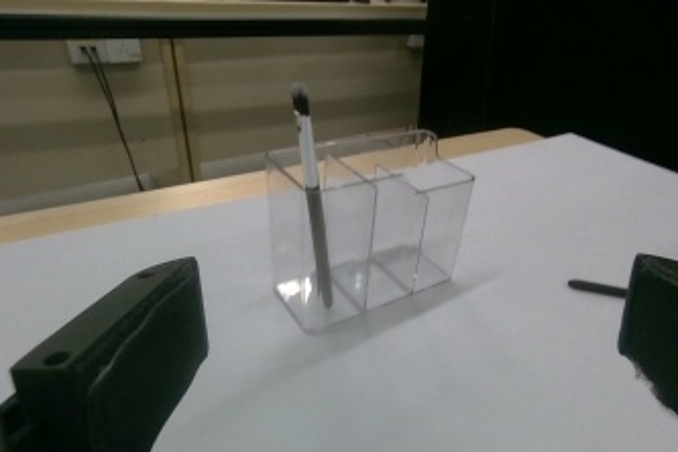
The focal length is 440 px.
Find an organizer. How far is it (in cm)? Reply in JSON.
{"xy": [396, 190], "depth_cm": 25.8}
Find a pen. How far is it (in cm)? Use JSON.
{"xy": [324, 263], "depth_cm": 25.6}
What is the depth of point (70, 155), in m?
1.230
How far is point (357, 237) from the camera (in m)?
0.259
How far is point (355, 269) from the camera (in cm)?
27.2
